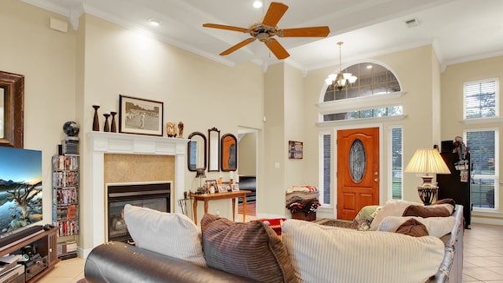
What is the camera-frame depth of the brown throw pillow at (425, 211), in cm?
210.4
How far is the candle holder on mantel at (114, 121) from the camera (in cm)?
409.4
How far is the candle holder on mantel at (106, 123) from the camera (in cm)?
405.1
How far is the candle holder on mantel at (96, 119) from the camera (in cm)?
389.8
